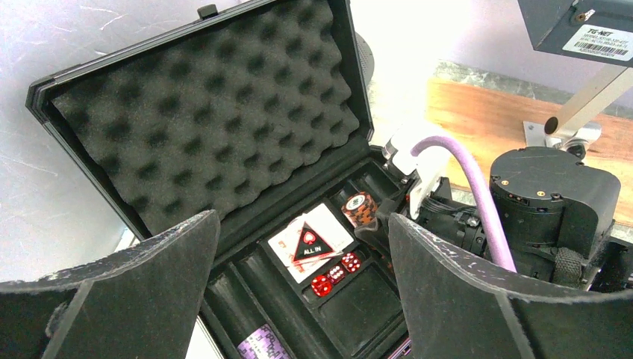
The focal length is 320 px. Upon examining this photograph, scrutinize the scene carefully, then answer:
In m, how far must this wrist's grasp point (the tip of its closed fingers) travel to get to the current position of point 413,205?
0.163

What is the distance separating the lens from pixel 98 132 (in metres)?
0.285

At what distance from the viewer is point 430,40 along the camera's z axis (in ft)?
2.029

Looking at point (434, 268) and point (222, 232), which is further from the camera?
point (222, 232)

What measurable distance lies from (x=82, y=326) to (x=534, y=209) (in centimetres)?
23.5

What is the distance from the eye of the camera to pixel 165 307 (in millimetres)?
97

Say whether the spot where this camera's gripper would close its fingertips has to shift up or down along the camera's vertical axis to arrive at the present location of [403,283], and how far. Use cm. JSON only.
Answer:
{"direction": "down", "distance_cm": 2.1}

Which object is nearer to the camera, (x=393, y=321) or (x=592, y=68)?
(x=393, y=321)

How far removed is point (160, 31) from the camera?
41.2 cm

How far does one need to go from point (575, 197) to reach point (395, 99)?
41.5 cm

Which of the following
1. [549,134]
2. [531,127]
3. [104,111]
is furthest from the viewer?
[531,127]

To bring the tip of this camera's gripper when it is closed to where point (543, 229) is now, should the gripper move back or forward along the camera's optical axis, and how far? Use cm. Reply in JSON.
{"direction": "forward", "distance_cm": 6.3}

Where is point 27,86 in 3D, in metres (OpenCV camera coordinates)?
(-0.246, -0.081, 0.272)

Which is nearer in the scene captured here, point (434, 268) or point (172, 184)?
point (434, 268)

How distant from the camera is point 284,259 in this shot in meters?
0.398

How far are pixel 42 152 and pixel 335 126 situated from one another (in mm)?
324

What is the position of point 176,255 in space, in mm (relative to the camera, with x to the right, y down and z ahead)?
(-45, 24, 104)

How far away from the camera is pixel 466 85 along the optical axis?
597 mm

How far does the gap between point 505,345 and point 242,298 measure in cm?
36.0

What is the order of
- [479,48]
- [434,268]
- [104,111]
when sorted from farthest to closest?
[479,48], [104,111], [434,268]

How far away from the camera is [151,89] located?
299mm

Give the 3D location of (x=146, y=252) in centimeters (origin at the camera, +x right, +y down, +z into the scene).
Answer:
(-4.9, 2.0, 9.2)

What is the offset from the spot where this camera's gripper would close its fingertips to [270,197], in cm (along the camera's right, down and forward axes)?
(-4.9, 0.3, 24.9)

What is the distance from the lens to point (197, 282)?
0.123m

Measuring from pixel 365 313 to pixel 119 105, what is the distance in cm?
34.8

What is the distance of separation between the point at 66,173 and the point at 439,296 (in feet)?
1.272

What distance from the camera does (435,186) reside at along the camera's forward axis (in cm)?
31.2
